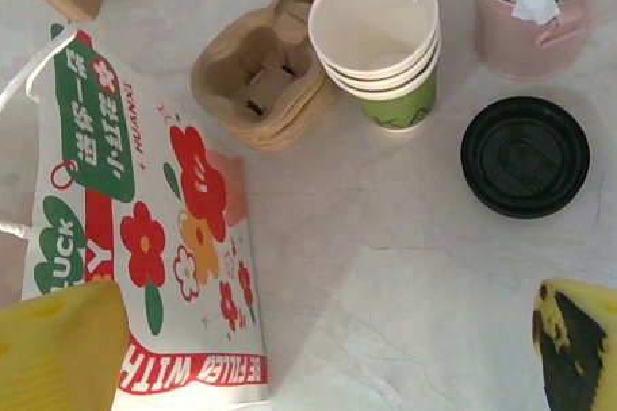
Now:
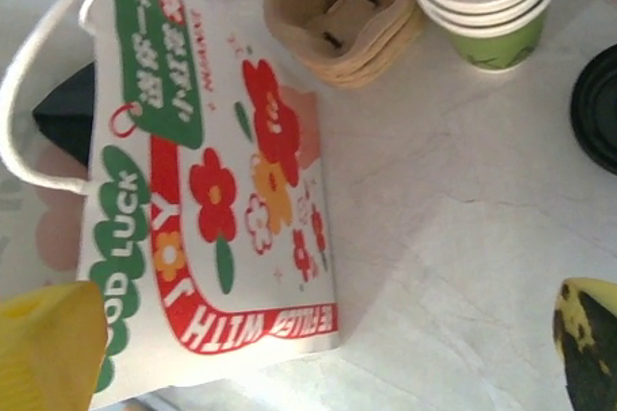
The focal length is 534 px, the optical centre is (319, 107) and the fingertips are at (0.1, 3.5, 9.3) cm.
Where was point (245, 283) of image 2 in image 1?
[173, 326]
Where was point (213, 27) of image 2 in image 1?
[143, 97]
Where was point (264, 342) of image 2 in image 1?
[192, 387]
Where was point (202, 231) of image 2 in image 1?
[132, 276]
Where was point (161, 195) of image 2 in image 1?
[95, 241]
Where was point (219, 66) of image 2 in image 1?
[150, 131]
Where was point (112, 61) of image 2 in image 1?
[53, 124]
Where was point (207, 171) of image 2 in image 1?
[138, 222]
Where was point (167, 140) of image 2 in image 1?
[101, 193]
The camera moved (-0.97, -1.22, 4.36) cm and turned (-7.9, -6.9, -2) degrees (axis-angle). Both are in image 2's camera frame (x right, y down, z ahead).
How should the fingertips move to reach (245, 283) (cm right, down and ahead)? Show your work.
In image 1: (173, 326)
Lens distortion: small
With the camera's turn undone = (173, 326) rotated by (7.9, 6.9, 2) degrees = (239, 236)
Shift in y = 236 - 283 = -47 px
Pixels from centre = 236 - 107 = 129 px
Depth = (focal length × move down - pixels from centre × move ahead) / shift = (534 × (-1.22) - 129 × 4.36) / (-47) = (-651.48 - 562.44) / (-47) = -1213.92 / (-47) = 25.8 cm
Right of the camera = (x - centre x) × depth / focal length = (245 - 319) × 25.8 / 534 = -3.6 cm
Down from the camera = (y - centre y) × depth / focal length = (283 - 107) × 25.8 / 534 = 8.5 cm
Offset = (right, down, depth) - fingertips = (-3.6, 8.5, 25.8) - (0.1, 3.5, 9.3) = (-3.7, 5.0, 16.5) cm
Is that point where the fingertips would close? no
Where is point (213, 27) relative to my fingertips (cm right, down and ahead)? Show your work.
In image 1: (143, 97)
Lens distortion: small
With the camera's turn undone = (143, 97) rotated by (7.9, 6.9, 2) degrees = (212, 19)
Shift in y = 19 - 27 = -8 px, too small to triangulate
Depth by eye ≈ 31.2 cm
Right of the camera = (x - centre x) × depth / focal length = (213 - 319) × 31.2 / 534 = -6.2 cm
Down from the camera = (y - centre y) × depth / focal length = (27 - 107) × 31.2 / 534 = -4.7 cm
Offset = (right, down, depth) - fingertips = (-6.2, -4.7, 31.2) - (0.1, 3.5, 9.3) = (-6.3, -8.2, 21.9) cm
Is that point where the fingertips would close? no
